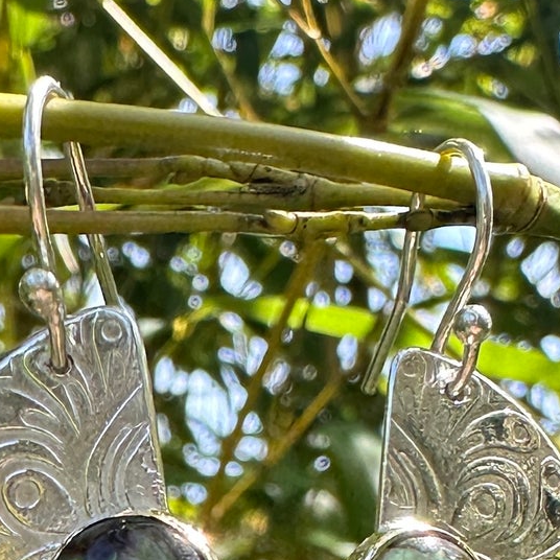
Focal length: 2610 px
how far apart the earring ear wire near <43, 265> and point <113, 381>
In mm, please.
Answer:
approx 9 mm
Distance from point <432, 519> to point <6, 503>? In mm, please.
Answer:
Straight line: 26 mm.
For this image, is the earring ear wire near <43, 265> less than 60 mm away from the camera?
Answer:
no
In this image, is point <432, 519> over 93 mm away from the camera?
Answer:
yes
